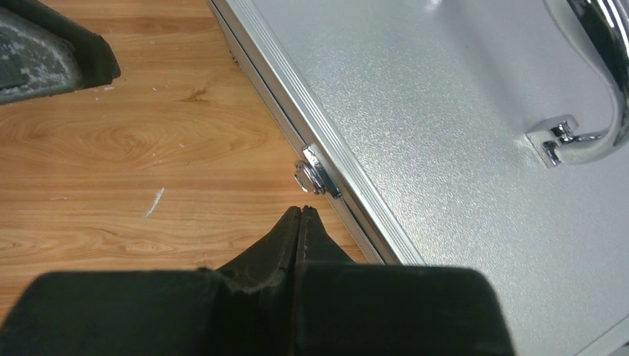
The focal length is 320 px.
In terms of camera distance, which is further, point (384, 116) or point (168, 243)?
point (168, 243)

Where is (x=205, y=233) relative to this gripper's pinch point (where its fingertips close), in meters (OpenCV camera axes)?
(-0.086, 0.031, 0.125)

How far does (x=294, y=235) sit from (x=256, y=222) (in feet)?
0.583

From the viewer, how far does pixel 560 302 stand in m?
0.124

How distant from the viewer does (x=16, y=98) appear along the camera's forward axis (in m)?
0.090

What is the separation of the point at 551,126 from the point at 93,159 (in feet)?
1.034

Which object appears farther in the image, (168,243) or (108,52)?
(168,243)

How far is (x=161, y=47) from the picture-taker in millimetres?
274

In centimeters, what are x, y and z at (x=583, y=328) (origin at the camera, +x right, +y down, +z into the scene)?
(10.7, 6.0, 12.4)

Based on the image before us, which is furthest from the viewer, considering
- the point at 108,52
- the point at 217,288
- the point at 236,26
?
the point at 236,26

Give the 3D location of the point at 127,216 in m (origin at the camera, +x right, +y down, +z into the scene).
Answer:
(-0.158, 0.034, 0.270)

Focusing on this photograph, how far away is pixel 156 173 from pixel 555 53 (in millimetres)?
277

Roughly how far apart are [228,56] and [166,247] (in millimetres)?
174

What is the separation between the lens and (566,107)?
0.126 meters

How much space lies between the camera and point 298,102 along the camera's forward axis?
0.393 feet

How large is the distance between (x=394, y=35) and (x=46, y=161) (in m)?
0.298

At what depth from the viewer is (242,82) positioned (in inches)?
10.93

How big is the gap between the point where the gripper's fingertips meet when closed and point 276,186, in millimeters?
132

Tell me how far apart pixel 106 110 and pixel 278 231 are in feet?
0.791

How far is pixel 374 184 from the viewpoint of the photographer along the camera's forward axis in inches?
4.78

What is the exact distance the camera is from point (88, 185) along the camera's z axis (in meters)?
0.269

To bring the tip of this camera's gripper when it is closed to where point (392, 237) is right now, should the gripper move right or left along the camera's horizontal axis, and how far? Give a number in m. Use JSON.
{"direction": "right", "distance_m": 0.036}

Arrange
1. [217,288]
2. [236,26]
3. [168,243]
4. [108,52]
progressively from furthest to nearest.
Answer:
[168,243] → [236,26] → [108,52] → [217,288]

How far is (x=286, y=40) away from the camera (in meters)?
0.121

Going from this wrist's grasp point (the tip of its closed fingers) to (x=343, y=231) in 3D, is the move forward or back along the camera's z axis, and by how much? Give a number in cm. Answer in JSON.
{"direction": "forward", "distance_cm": 13.2}

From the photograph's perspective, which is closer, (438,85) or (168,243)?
(438,85)

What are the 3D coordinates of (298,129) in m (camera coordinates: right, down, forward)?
(-0.006, -0.021, 0.140)
